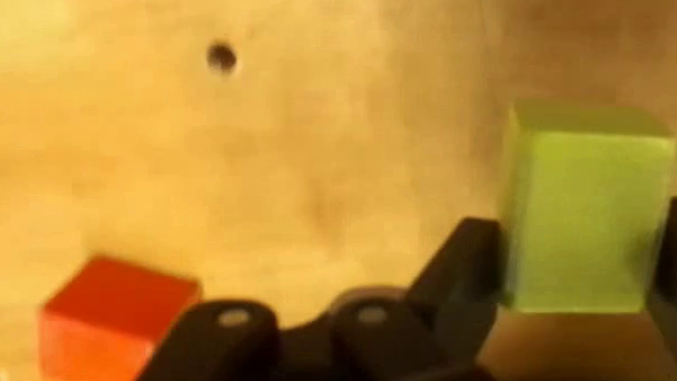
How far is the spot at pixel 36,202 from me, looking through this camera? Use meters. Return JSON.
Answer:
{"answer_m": 0.288}
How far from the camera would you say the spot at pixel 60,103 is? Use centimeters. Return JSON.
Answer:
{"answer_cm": 27.3}
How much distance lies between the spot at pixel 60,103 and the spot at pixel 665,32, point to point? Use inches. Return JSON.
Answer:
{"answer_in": 7.2}
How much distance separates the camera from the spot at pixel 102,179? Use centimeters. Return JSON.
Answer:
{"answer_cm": 27.8}
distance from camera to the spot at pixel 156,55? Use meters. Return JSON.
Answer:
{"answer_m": 0.258}
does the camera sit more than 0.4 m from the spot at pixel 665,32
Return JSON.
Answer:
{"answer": false}
